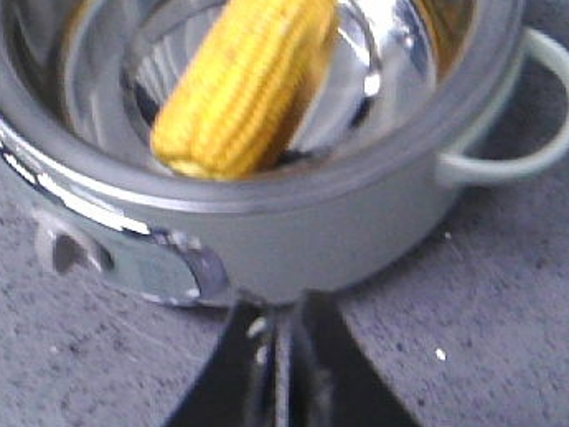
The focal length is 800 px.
camera to the spot at 14,239 distance pls
(a) 249 mm (b) 423 mm
(b)
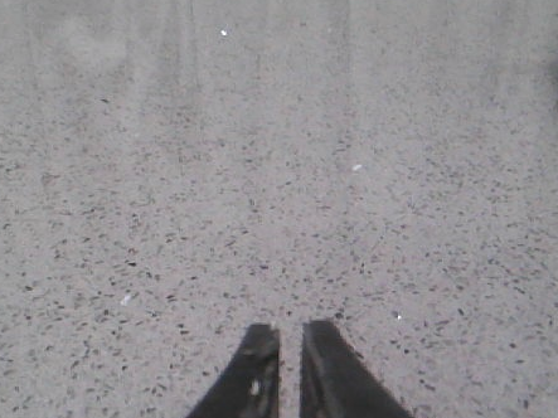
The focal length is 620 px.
camera to the spot at 523,249 distance pls
(a) 221 mm (b) 119 mm
(a)
